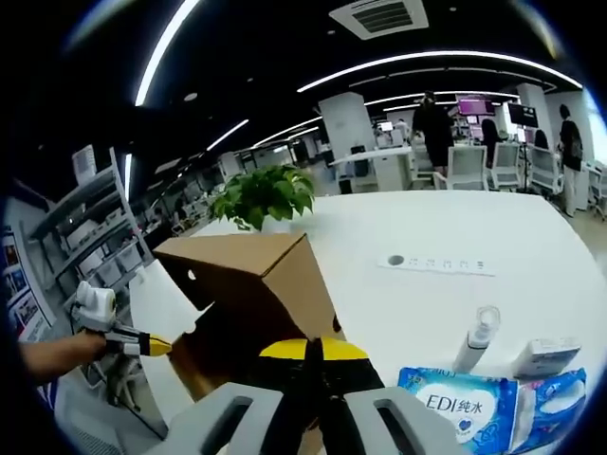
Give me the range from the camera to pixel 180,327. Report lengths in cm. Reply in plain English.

Looking through the camera, pixel 180,327 is about 43.9 cm away.

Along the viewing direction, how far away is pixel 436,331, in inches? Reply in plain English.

The range from the camera to pixel 436,331 is 10.1 in.

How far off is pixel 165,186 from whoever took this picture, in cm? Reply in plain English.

The depth of pixel 165,186 is 469.6 cm.

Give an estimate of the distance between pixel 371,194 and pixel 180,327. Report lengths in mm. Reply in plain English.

Pixel 180,327 lies at a distance from pixel 371,194 of about 1001 mm.

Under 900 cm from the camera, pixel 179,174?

Yes.

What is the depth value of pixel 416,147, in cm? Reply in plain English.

Relative to the camera, pixel 416,147 sits at a depth of 239.4 cm.

